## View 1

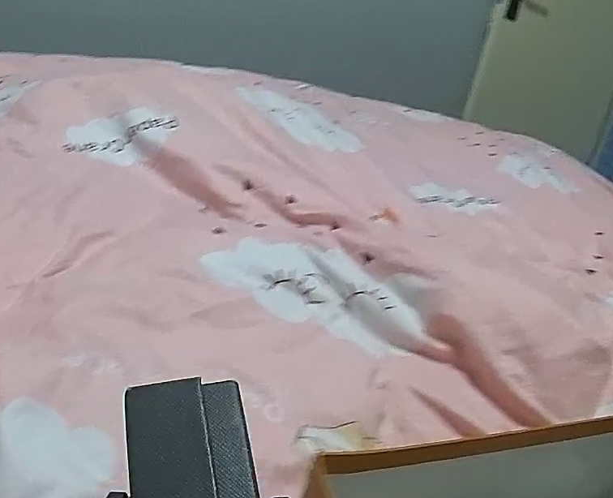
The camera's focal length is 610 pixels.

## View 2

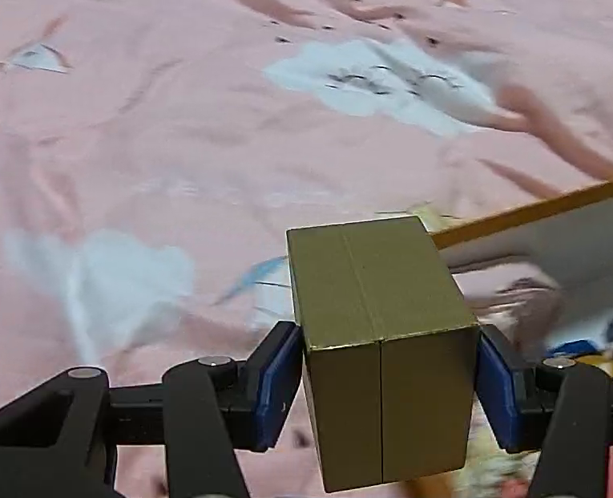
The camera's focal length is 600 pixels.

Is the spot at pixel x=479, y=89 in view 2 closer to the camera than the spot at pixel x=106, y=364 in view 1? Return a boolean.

false

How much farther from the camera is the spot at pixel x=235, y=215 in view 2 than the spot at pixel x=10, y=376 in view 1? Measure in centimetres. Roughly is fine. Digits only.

7

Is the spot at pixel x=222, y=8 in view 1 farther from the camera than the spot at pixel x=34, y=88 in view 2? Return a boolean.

true

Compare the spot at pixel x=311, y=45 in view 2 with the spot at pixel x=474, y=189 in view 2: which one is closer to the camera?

spot at pixel x=474, y=189 in view 2

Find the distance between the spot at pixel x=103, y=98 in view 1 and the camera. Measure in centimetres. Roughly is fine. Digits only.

88

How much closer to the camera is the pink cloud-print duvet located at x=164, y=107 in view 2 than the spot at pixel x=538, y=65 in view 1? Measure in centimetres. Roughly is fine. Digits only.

174

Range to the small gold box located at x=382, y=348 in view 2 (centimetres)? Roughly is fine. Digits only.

14

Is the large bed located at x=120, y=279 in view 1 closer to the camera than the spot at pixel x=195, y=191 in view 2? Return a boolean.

false

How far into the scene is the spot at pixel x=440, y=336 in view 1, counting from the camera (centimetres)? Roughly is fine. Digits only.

59

